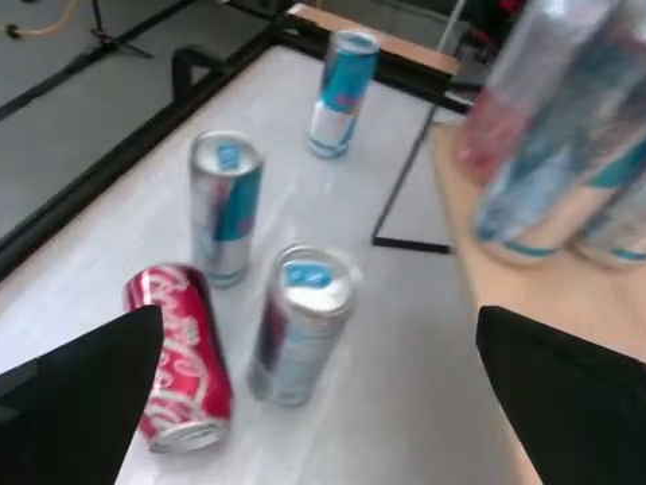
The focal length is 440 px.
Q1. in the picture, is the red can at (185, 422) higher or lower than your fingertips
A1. In the picture, the red can at (185, 422) appears lower than the fingertips.

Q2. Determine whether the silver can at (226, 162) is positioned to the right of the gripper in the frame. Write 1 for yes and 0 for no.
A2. 0

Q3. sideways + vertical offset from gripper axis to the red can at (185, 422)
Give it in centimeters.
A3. Shift 6.5 centimeters to the left and 13.2 centimeters down.

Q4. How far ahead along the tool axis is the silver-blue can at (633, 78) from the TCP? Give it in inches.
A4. About 3.7 inches.

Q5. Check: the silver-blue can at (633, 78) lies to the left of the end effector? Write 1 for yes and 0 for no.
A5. 0

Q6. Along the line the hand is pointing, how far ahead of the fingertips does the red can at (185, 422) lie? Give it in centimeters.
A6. About 11.1 centimeters, forward only.

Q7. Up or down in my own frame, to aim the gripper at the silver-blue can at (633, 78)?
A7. It's up in the gripper's frame.

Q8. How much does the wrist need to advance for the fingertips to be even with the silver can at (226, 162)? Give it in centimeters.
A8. Around 20.4 centimeters forward.

